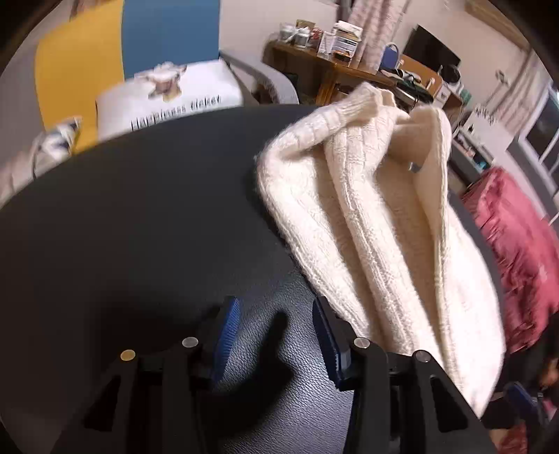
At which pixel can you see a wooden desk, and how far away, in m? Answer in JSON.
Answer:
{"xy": [332, 70], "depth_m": 0.620}

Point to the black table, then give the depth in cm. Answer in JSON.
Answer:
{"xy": [139, 227], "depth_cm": 15.4}

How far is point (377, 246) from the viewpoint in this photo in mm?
140

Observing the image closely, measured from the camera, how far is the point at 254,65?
459 millimetres

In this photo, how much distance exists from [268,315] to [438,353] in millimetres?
130

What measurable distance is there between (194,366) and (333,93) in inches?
40.41

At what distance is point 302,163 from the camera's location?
193 mm

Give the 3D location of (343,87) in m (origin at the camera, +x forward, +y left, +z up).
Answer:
(0.838, -0.347, 0.791)

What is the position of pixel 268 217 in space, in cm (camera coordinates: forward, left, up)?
(18.0, 0.6, 2.2)

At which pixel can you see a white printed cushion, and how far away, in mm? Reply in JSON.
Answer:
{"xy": [174, 94], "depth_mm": 438}

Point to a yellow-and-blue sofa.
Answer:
(139,52)

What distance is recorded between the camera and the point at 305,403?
11.1cm

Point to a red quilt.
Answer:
(516,244)

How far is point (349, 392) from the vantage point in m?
0.117

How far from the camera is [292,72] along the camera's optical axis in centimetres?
90.0

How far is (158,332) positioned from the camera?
0.119m

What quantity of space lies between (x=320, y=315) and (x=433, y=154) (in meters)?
0.168

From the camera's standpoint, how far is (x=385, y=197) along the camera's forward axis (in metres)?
0.170

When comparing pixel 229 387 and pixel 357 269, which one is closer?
pixel 229 387

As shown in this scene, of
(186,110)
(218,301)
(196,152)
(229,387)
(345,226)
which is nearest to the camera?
(229,387)

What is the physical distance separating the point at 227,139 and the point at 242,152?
0.034m

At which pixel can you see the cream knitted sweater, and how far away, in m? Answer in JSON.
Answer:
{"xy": [377, 223], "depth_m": 0.149}

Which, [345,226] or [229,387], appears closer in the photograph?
[229,387]
